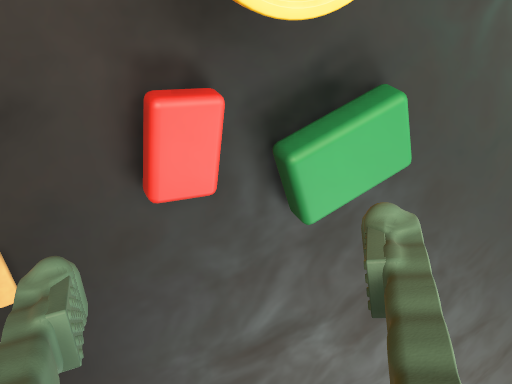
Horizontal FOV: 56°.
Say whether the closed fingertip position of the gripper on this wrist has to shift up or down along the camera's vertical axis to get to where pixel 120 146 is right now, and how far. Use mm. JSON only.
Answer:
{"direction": "up", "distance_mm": 48}

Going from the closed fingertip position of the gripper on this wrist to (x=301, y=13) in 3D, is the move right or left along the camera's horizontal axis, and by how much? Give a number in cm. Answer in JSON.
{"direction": "right", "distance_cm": 2.9}

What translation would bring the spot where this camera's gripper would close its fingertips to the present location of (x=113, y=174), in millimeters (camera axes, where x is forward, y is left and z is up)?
(87, 64, 33)

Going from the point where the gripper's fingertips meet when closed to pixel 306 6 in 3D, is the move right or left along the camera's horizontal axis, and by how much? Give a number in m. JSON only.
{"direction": "right", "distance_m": 0.031}

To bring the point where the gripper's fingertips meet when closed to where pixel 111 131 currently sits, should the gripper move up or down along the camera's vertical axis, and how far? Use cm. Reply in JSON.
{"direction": "up", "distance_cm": 5.5}

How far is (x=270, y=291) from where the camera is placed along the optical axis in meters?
0.37

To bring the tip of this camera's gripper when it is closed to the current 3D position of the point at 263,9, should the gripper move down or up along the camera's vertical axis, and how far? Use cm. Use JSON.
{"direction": "up", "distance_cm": 9.4}

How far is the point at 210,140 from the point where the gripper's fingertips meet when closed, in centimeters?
9.8

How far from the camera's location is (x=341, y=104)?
308mm

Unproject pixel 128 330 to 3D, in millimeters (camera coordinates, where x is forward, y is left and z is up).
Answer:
(320, 84, -91)

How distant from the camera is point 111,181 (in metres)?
0.26

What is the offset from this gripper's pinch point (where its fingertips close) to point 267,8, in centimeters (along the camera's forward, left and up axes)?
(1.4, -1.6, 9.4)

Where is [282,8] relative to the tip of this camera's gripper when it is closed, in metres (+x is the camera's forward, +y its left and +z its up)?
(0.017, -0.022, 0.095)

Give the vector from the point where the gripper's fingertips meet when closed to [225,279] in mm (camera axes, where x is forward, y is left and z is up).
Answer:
(167, 10, -37)

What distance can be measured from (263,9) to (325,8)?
0.094ft

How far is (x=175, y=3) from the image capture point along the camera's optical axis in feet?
0.75

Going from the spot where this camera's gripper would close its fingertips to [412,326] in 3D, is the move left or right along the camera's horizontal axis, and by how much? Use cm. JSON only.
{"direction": "right", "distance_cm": 4.4}

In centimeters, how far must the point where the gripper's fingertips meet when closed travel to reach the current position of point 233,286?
18.0
